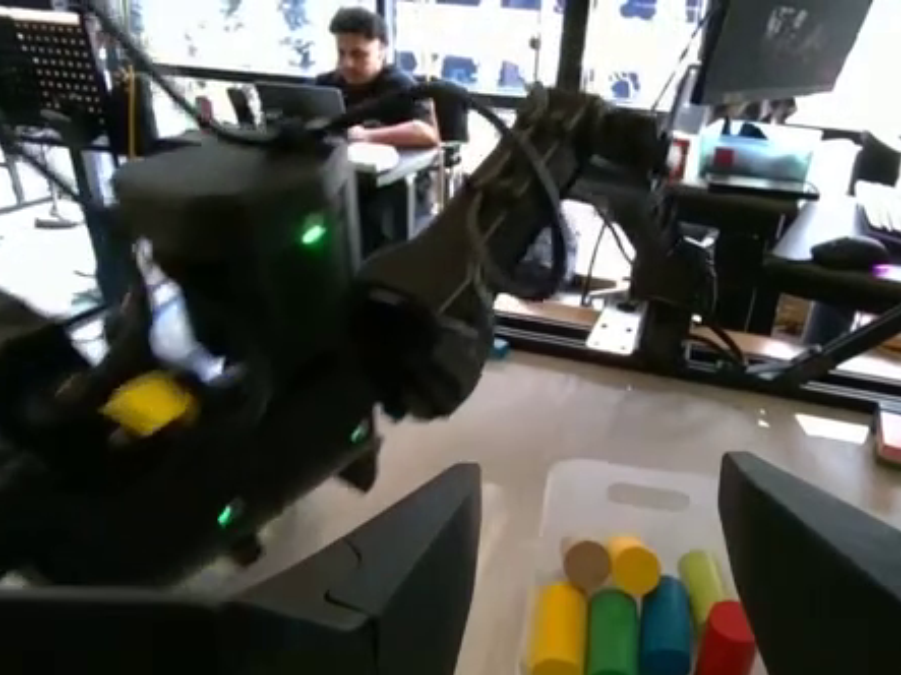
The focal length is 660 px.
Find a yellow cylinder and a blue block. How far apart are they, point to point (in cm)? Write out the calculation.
Yellow cylinder: at (558, 641), depth ~ 37.0 cm
Blue block: at (666, 602), depth ~ 39.8 cm
Offset across the image ~ 6.8 cm
Depth offset = 39.8 - 37.0 = 2.8 cm
Distance = sqrt(offset across the image**2 + depth offset**2) = sqrt(6.8**2 + 2.8**2) = 7.4 cm
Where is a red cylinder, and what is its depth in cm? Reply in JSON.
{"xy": [725, 661], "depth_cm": 35.1}
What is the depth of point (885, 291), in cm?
93.0
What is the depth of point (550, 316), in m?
0.852
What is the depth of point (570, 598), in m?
0.398
